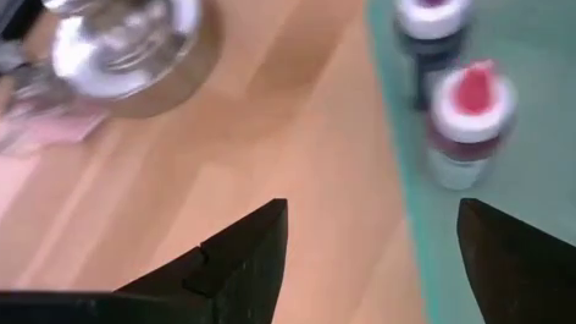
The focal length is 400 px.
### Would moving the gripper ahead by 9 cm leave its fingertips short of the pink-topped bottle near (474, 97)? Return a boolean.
false

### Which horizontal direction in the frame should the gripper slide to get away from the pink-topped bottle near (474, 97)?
left

